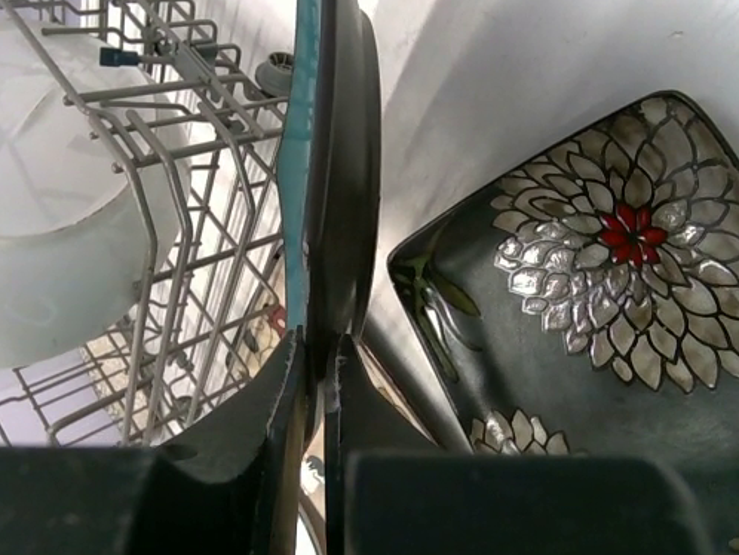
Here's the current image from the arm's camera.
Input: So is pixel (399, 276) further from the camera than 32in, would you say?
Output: no
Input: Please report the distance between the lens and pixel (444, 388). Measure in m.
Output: about 0.356m
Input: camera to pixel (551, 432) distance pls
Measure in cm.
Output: about 32.3cm
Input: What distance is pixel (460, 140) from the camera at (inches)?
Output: about 12.5in
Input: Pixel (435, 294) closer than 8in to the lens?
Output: no
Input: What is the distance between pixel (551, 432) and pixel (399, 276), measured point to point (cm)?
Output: about 12.1cm
